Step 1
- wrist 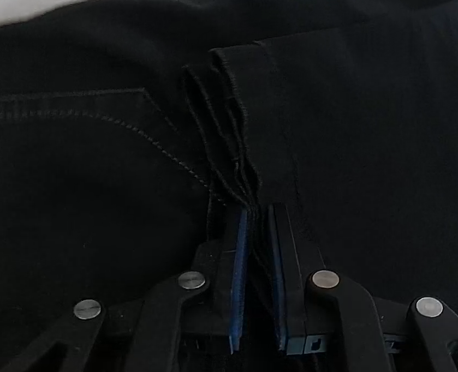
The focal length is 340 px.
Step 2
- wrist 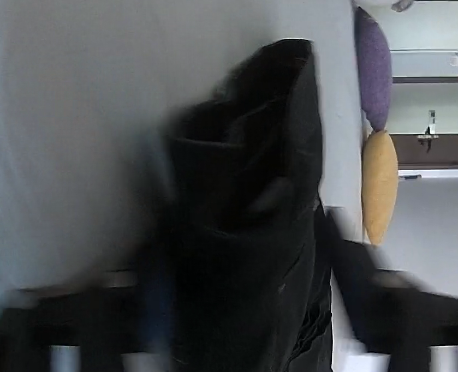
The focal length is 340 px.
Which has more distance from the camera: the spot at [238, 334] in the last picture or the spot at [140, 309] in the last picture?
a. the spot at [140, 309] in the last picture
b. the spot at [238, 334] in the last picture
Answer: b. the spot at [238, 334] in the last picture
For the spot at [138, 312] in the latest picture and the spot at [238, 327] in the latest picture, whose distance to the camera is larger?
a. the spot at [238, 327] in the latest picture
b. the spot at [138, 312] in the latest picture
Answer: a. the spot at [238, 327] in the latest picture
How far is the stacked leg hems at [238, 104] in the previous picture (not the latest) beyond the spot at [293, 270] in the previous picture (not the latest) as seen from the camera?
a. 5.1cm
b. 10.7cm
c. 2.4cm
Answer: a. 5.1cm
